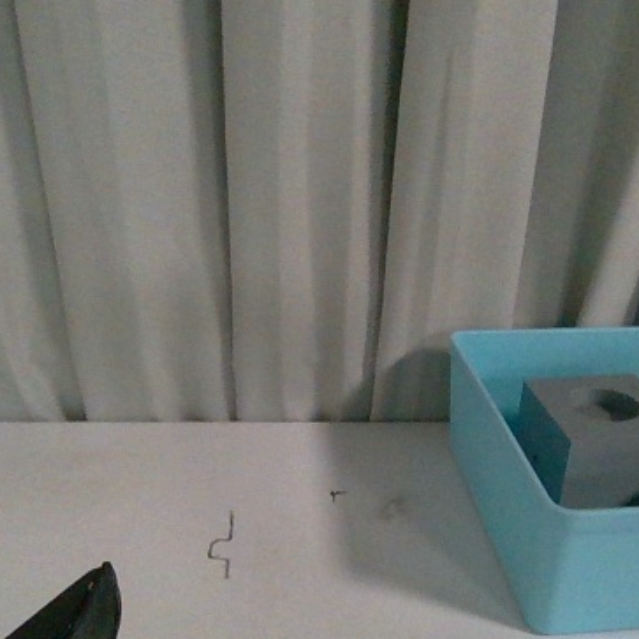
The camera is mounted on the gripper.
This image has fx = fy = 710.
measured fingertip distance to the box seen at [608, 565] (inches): 13.1
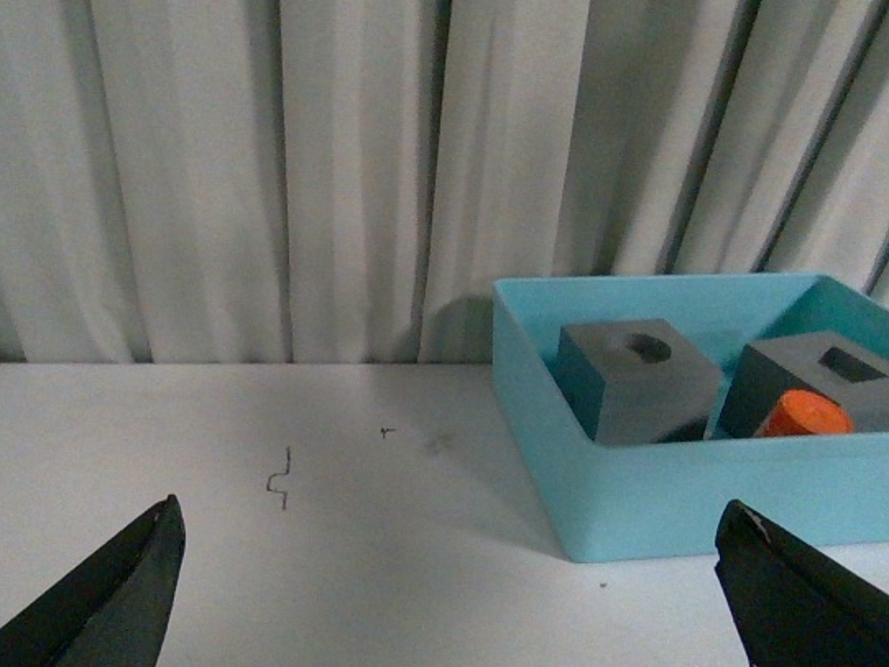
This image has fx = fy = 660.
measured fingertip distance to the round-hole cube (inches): 16.0
